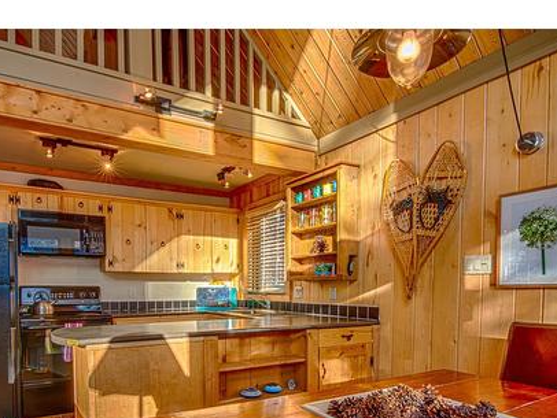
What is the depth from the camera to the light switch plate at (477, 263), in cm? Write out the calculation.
Edges: (463, 264), (492, 264)
True size parallel to the image plane: about 17.1 cm
Size in pixels = 492 - 463 = 29 px
Focal length: about 370 px
Depth = focal length * true size / size in pixels = 370 * 17.1 / 29 = 218.2 cm
